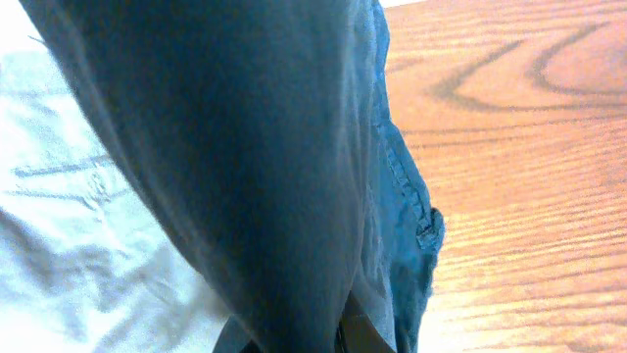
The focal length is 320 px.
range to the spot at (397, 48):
12.2 inches.
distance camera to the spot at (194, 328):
9.5 inches.
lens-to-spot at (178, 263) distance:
9.7 inches.
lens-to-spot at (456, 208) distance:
11.2 inches.
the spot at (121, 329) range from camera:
9.2 inches.
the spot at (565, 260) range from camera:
10.9 inches.
